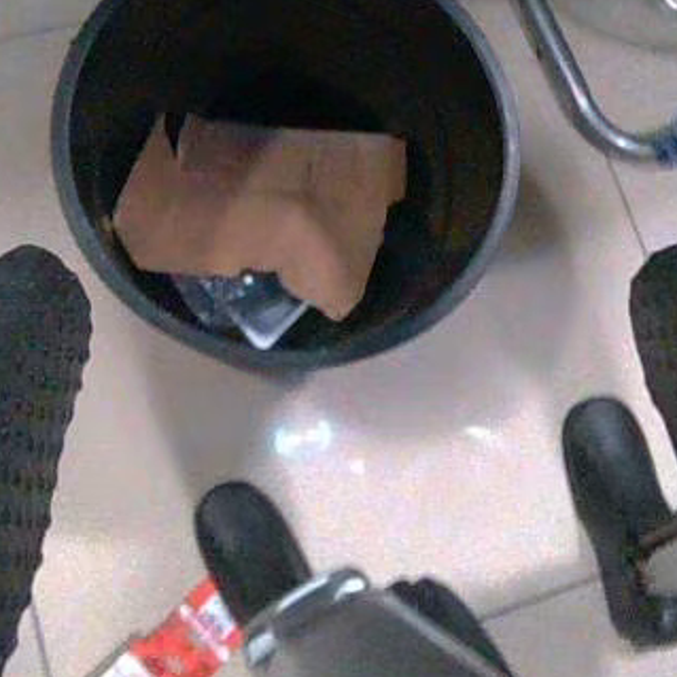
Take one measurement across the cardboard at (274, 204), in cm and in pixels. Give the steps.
Real span ≈ 18.9 cm
Opposite edges: (135, 168), (383, 233)
Apparent span = √((383 − 135)² + (233 − 168)²) = 256 px
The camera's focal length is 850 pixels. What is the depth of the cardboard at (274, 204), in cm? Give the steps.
Distance = focal length × real span / apparent span = 850 × 18.9 / 256 = 62.8 cm
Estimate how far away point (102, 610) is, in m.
0.62
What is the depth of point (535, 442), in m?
0.69
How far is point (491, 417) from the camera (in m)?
0.69
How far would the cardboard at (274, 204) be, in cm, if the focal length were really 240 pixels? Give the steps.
Distance = focal length × real span / apparent span = 240 × 18.9 / 256 = 17.7 cm
